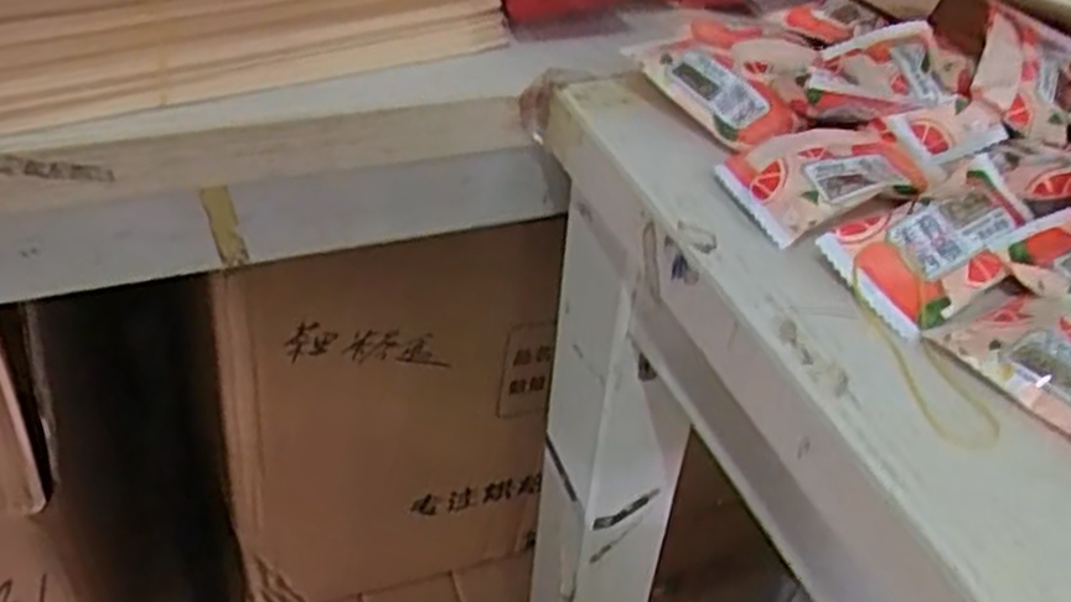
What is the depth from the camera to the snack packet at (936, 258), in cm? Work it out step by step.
Edges: (859, 297), (1003, 194)
Physical span parallel to the image plane ≈ 5.3 cm
Span in the image = √((1003 - 859)² + (297 - 194)²) = 177 px
Focal length ≈ 940 px
Distance = focal length × physical span / span in the image = 940 × 5.3 / 177 = 28.1 cm
